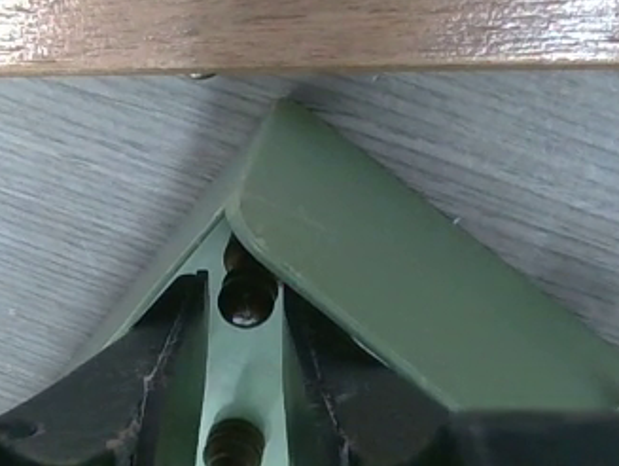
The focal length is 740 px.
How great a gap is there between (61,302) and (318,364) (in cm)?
10.3

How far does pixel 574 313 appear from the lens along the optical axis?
0.17m

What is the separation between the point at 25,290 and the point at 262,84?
8.0 cm

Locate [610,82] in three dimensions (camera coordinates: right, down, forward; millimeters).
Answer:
(59, -30, 150)

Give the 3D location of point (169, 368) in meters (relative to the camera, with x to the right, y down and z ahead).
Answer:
(-0.019, 0.018, 0.097)

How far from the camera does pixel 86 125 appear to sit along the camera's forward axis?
0.528ft

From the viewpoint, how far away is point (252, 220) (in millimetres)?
113

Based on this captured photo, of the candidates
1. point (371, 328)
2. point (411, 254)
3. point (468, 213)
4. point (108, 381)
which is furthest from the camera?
point (468, 213)

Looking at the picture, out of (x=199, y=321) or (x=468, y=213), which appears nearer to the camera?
(x=199, y=321)

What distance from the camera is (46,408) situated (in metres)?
0.08

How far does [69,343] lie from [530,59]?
0.424 feet

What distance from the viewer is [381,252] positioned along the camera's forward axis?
0.437 feet

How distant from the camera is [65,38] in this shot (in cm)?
12.8

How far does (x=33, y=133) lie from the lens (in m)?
0.16

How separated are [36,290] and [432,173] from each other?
10.0cm

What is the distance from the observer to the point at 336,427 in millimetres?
78

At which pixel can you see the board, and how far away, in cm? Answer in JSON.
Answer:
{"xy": [25, 4], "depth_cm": 12.5}

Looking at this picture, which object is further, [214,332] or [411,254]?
[214,332]
